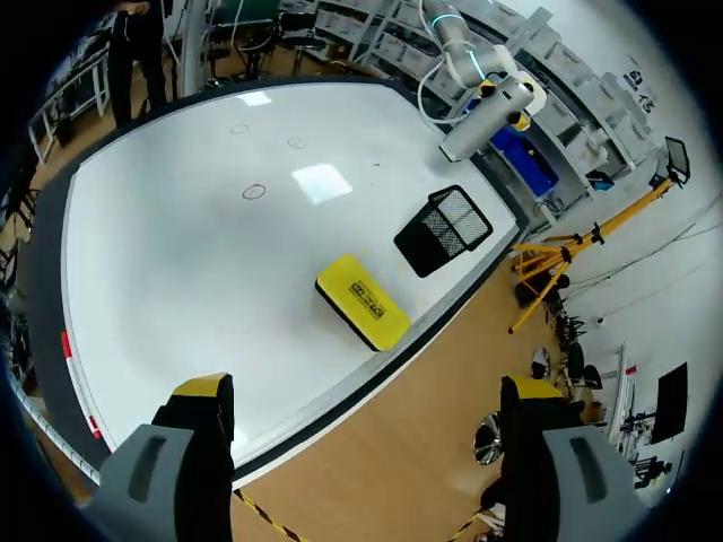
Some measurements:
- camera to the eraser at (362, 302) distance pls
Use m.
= 0.251
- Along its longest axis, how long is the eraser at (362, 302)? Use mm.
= 111
